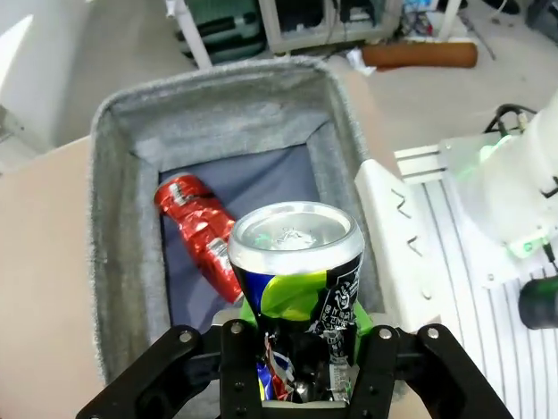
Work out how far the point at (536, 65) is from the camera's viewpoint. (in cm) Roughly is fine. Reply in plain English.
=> Its depth is about 130 cm.
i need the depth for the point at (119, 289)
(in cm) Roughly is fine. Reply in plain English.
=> I'd estimate 24 cm.
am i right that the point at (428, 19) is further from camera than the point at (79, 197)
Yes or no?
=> yes
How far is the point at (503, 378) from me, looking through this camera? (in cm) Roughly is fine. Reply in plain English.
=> Depth: 35 cm.
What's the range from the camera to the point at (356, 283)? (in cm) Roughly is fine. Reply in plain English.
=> That's 11 cm.
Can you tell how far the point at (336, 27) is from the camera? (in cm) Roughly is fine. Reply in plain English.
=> I'd estimate 128 cm.
